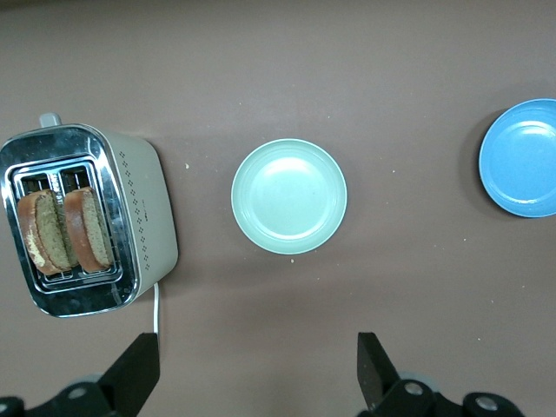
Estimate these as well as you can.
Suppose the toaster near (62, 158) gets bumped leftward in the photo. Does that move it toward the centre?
No.
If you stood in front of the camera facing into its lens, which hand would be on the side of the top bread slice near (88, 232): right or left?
Right.
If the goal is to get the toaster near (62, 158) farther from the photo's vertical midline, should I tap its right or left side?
Right.
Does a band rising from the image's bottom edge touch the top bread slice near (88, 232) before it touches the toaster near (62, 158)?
Yes.
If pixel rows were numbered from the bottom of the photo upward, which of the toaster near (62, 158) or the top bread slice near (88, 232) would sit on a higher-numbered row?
The toaster.
